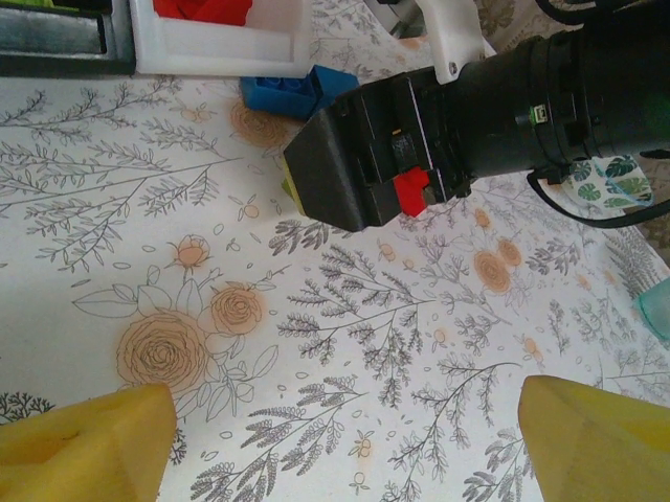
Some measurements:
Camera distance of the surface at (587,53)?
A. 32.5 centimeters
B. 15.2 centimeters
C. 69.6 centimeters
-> B
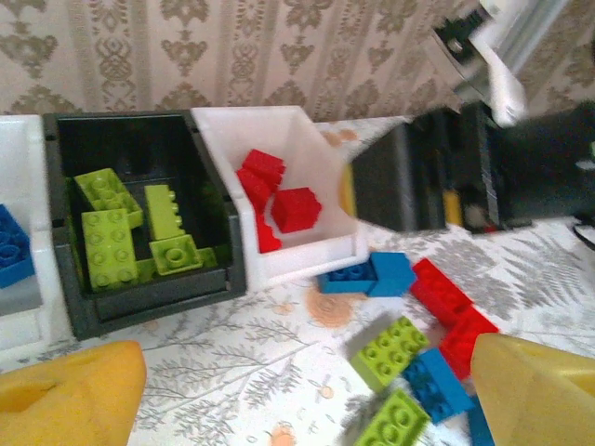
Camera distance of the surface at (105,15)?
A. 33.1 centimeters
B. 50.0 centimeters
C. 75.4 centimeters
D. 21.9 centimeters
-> A
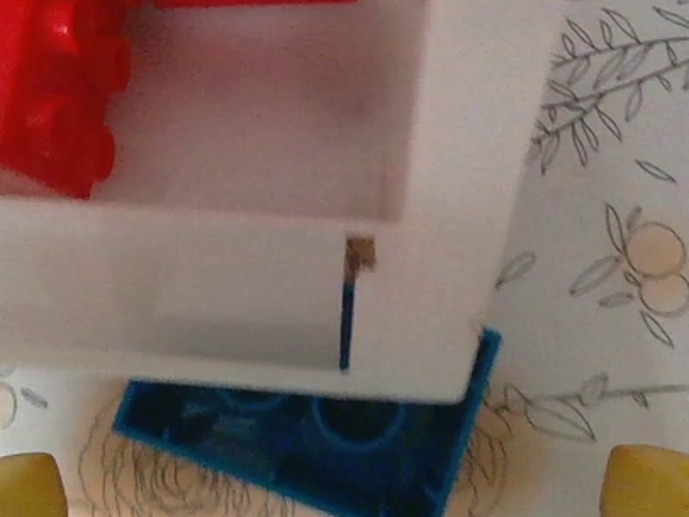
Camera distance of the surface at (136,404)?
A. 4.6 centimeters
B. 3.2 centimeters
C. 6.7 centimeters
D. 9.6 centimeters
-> D
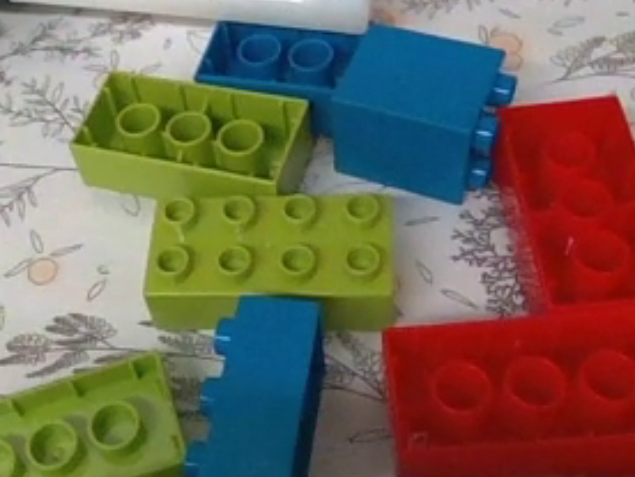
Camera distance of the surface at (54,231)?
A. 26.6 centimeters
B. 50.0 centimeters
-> A
